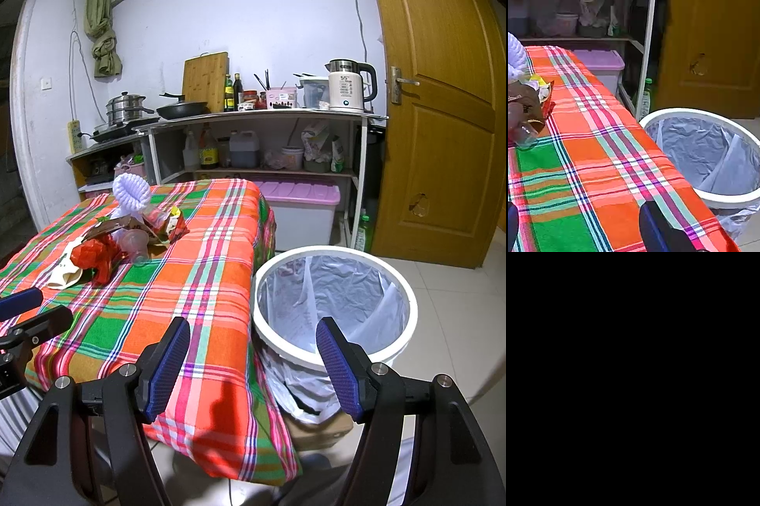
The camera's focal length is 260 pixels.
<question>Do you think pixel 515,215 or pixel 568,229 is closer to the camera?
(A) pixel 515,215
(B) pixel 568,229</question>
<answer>A</answer>
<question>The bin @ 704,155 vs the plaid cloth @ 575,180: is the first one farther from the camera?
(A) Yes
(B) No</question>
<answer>A</answer>
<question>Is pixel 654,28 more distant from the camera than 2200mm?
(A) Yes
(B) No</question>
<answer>B</answer>
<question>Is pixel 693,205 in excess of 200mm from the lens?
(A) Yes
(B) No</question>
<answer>A</answer>
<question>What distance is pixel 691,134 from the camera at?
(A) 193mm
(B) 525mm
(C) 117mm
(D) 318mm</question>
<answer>B</answer>
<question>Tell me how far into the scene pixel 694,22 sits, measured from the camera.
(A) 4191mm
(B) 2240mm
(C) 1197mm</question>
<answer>C</answer>
